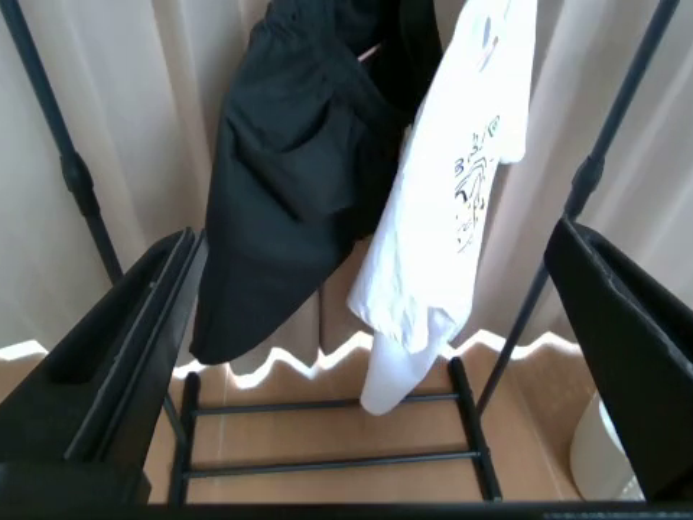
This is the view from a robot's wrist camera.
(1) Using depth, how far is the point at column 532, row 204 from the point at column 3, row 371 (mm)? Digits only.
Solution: 1485
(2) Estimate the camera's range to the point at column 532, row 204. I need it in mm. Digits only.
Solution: 994
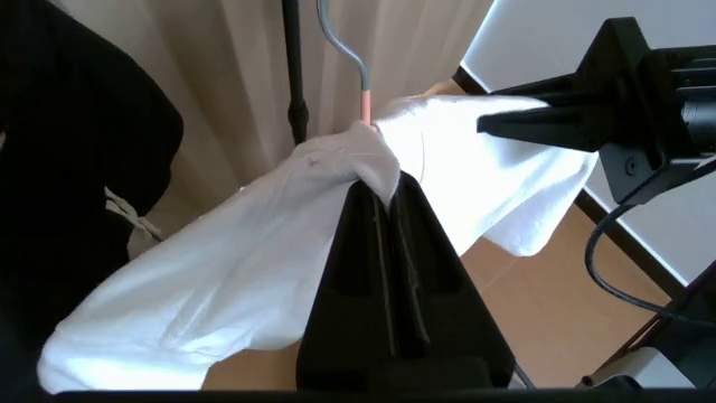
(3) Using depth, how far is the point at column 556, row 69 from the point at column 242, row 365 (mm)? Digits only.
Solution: 1454
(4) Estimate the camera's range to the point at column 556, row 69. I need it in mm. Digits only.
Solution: 1231
